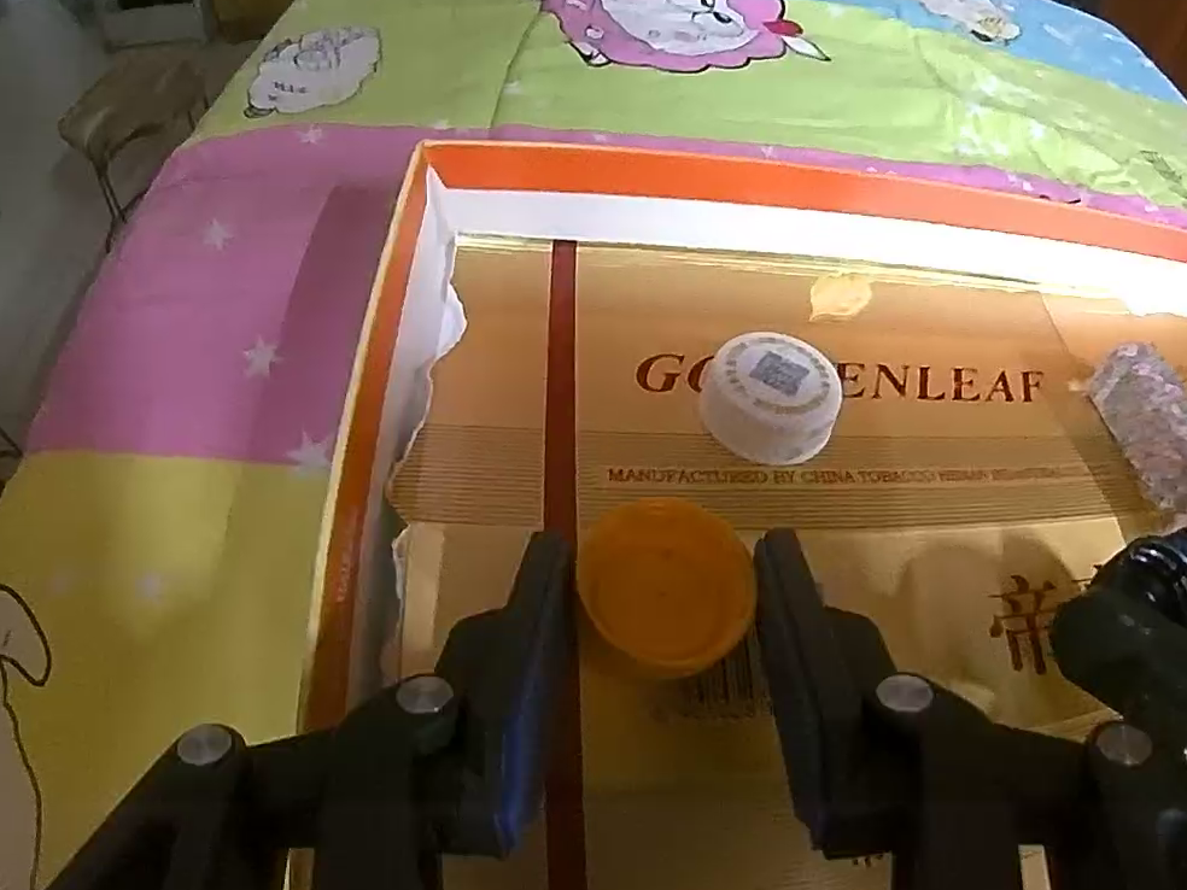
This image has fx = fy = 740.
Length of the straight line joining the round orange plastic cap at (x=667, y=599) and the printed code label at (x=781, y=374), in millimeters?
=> ~62 mm
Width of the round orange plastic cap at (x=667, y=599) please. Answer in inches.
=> ~1.1 in
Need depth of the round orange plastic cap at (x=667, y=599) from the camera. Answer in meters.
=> ~0.116 m
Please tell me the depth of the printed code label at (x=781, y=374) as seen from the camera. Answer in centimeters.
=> ~16.0 cm
